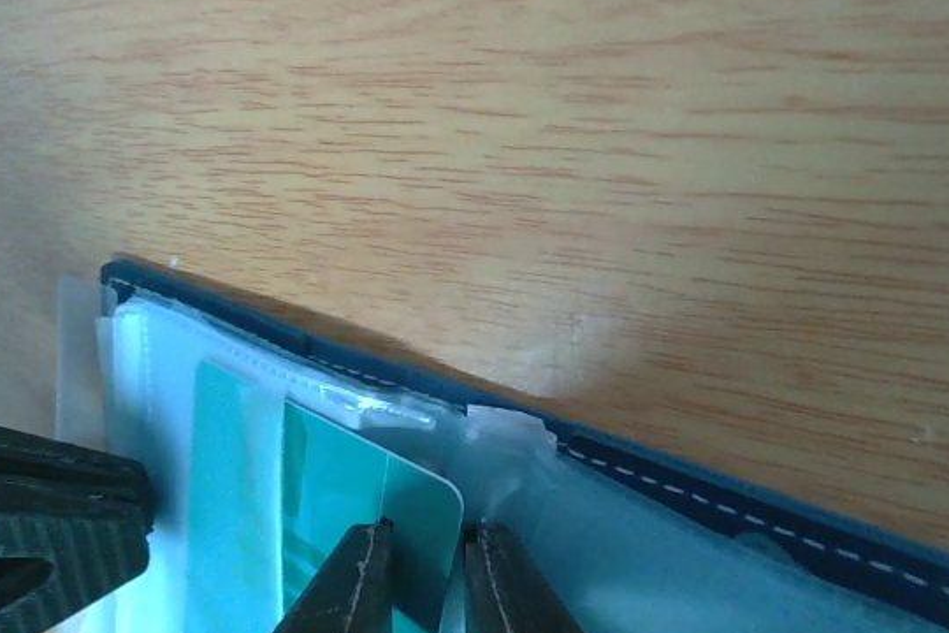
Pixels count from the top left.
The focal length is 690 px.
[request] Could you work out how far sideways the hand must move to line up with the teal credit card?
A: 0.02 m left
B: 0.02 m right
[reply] A
